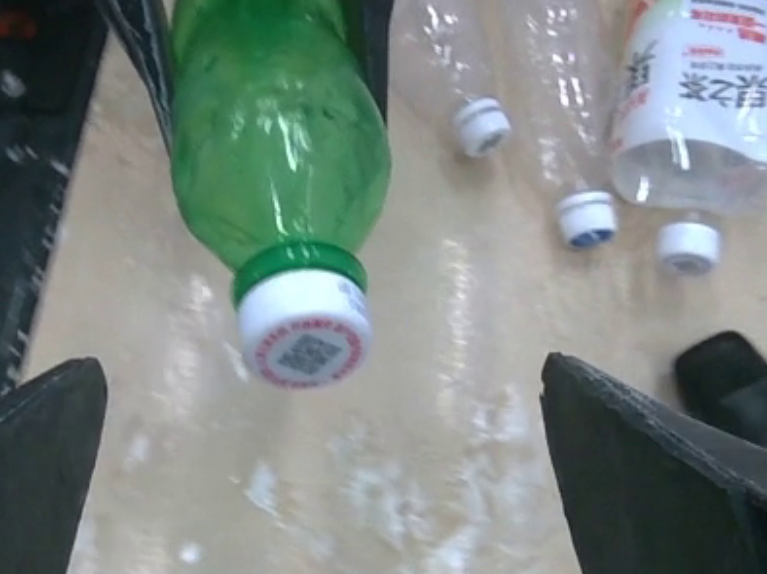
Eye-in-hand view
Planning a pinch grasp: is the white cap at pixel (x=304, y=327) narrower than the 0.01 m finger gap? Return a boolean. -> False
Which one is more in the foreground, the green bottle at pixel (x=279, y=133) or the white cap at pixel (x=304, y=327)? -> The white cap.
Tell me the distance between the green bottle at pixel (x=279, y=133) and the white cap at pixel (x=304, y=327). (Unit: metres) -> 0.054 m.
